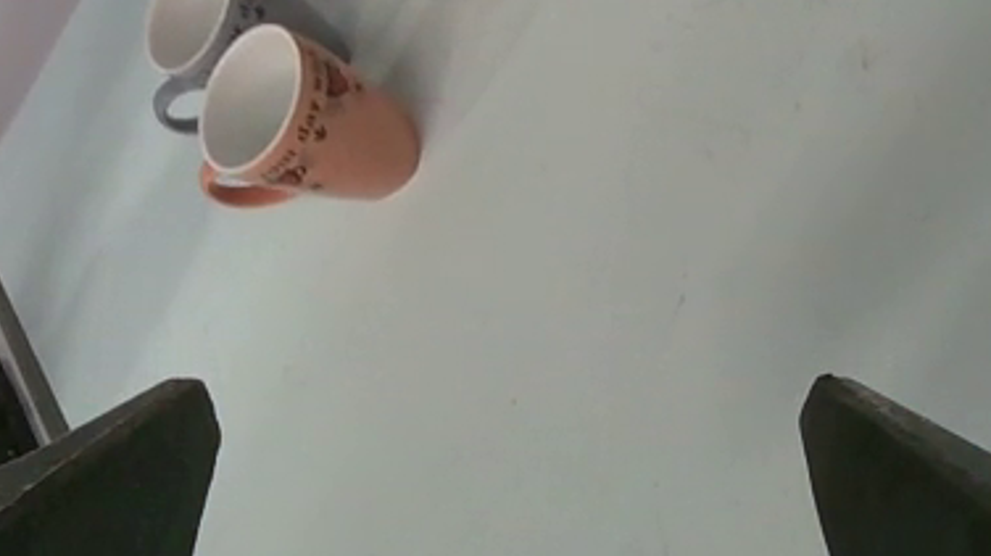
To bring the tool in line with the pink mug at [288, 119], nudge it left.
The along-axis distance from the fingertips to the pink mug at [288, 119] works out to 9.5 in.
